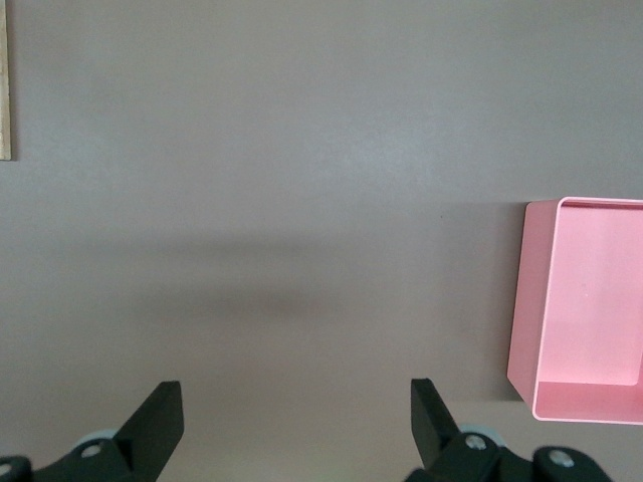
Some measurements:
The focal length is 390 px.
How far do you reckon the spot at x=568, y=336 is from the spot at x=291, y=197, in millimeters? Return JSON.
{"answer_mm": 508}
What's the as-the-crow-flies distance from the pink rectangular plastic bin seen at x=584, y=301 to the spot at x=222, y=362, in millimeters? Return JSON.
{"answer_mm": 602}
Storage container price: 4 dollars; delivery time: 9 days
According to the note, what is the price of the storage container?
4 dollars
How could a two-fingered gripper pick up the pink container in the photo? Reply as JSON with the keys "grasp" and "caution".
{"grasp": "pinch one wall at the rim", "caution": "grip gently so the wall does not bend"}
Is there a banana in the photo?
No, there is no banana in the photo.
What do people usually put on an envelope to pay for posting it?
A postage stamp
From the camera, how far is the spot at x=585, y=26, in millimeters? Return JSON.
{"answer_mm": 571}
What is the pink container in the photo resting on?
It is resting on a plain grey surface.
